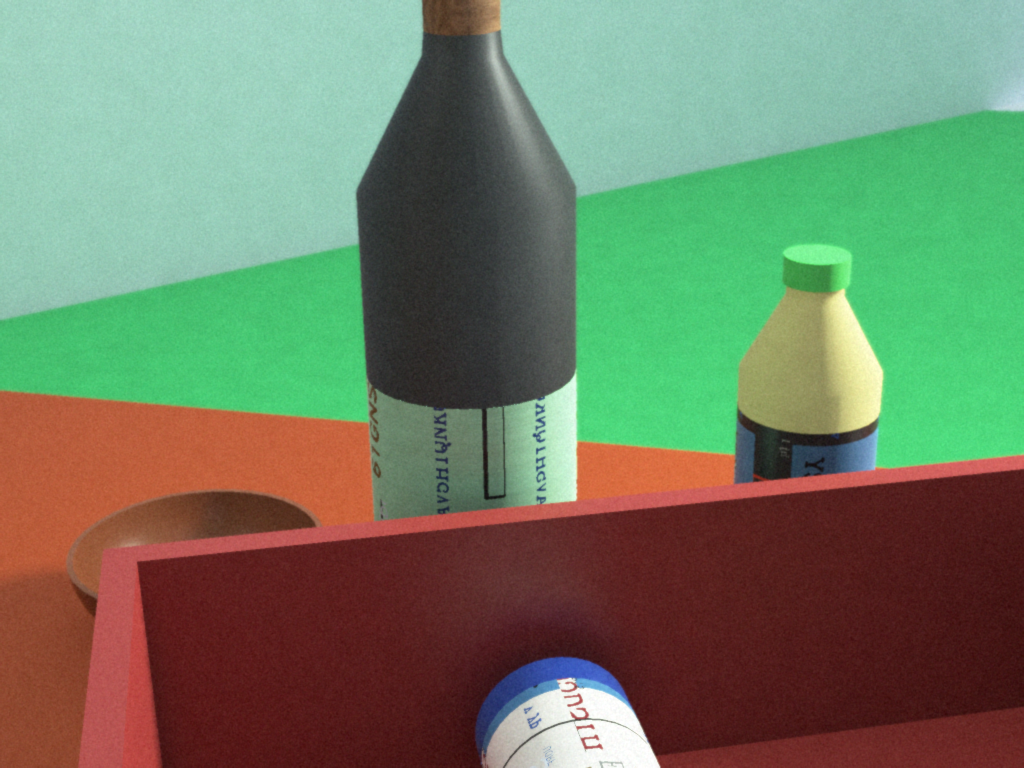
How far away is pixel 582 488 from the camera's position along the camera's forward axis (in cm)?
87.6

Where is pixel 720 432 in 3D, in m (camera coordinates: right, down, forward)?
(0.347, 0.081, 2.515)

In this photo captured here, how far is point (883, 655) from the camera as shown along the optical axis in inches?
25.11

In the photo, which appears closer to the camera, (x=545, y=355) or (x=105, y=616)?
(x=105, y=616)

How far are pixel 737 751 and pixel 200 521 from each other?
0.307 m

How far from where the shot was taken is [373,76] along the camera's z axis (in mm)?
3431

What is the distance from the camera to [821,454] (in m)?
0.681

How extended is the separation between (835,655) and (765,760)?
53 mm

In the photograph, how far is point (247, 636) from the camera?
576 mm

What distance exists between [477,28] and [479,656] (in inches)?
9.59

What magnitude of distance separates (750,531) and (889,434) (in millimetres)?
1967

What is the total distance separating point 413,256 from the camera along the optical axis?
1.885 ft

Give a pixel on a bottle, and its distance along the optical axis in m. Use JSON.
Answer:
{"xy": [468, 285], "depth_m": 0.574}

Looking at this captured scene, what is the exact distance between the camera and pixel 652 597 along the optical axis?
0.605m

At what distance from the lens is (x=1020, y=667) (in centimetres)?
65.4

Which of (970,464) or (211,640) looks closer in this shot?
(211,640)

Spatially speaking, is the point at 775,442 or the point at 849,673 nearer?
the point at 849,673

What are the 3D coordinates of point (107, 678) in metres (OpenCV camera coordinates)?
(-0.130, 0.094, 0.485)
